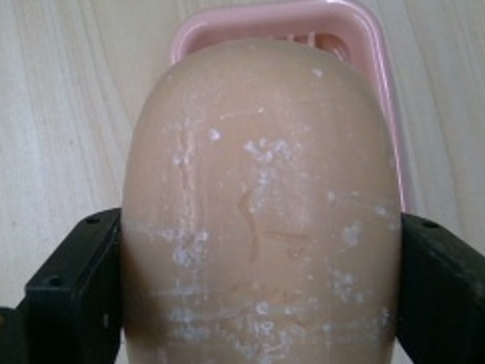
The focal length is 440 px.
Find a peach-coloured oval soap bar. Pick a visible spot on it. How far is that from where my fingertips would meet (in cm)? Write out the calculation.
Where the fingertips would meet: at (246, 231), depth ≈ 11.2 cm
Peach-coloured oval soap bar: at (261, 241), depth ≈ 7.2 cm
Forward = object depth - fingertip depth = 7.2 - 11.2 = -4.0 cm
Right of the fingertips ≈ -0.1 cm
Down from the fingertips ≈ -0.1 cm
Total distance = sqrt(forward^2 + right^2 + down^2) = sqrt((-4.0)^2 + (-0.1)^2 + (-0.1)^2) = 4.0 cm
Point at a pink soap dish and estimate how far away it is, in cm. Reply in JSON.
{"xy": [329, 23], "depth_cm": 17.4}
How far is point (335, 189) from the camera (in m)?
0.07
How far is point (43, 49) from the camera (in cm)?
20.7
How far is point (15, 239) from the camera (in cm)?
19.9
